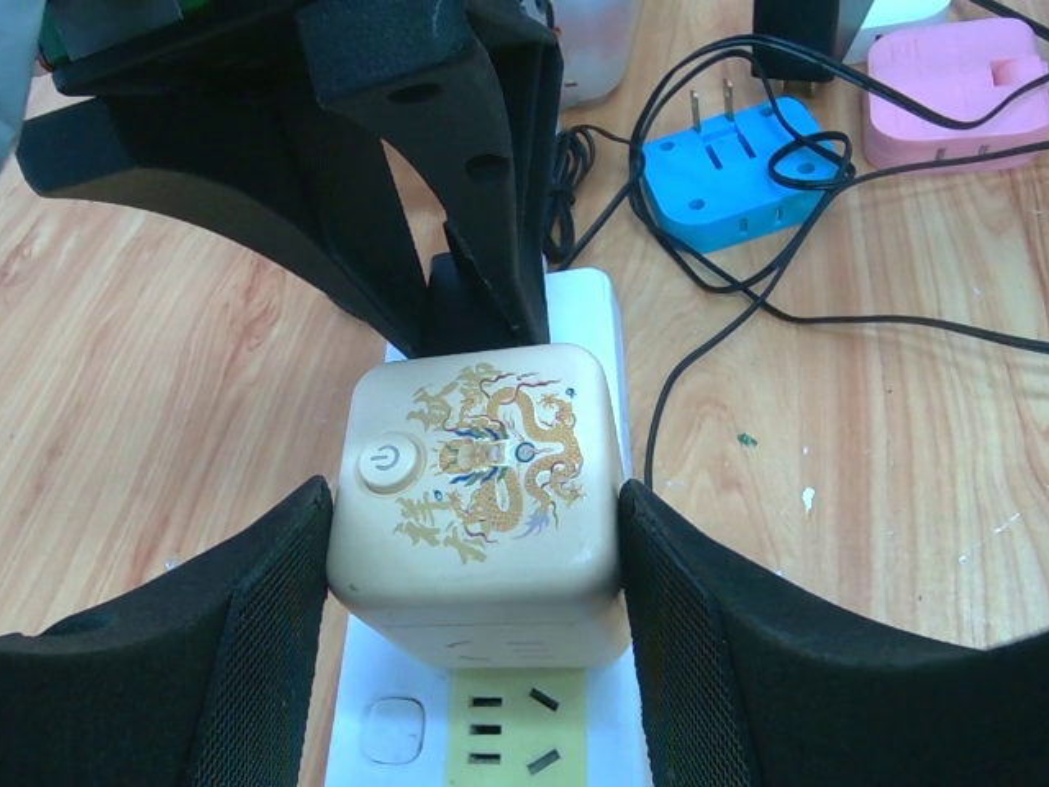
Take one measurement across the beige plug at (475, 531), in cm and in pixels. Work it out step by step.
Real size ≈ 7.2 cm
Edges: (470, 354), (480, 667)
Apparent size = sqrt((480 - 470)^2 + (667 - 354)^2) = 313 px
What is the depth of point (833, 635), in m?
0.07
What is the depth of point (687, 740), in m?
0.09
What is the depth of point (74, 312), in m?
0.36
